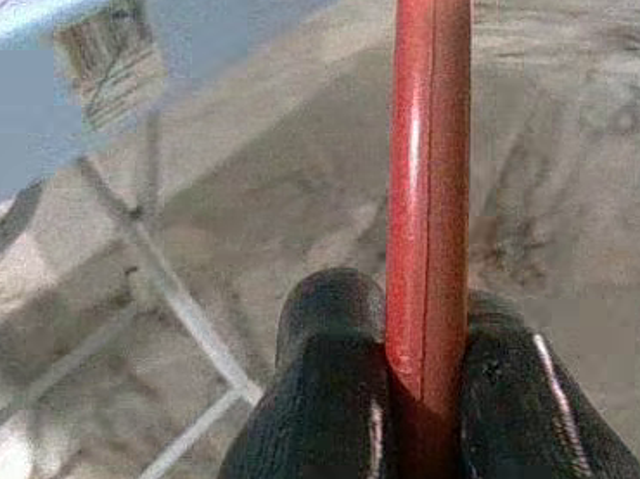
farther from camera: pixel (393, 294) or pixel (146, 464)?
pixel (146, 464)

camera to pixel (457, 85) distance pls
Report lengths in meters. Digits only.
0.082

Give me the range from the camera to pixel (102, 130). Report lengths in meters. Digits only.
0.233

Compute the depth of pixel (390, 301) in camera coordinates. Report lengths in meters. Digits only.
0.077

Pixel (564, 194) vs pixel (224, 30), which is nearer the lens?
pixel (224, 30)

